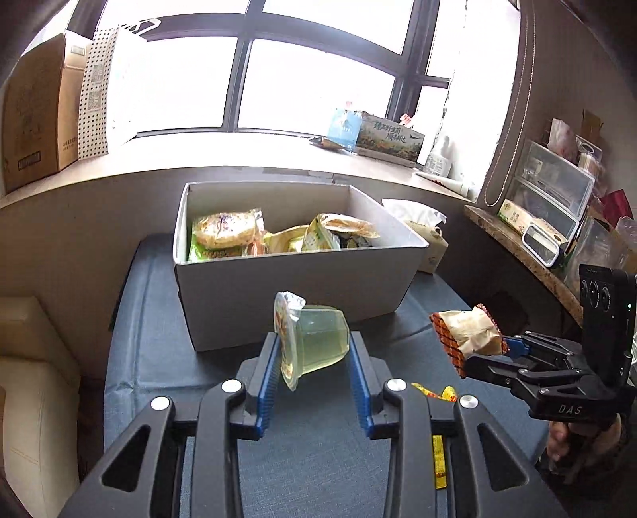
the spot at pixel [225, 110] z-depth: 28.3 inches.
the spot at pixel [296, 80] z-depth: 29.3 inches.
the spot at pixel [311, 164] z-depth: 18.9 inches.
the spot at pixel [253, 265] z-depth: 7.9 inches.
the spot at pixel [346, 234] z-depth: 13.3 inches.
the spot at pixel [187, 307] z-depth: 7.8 inches.
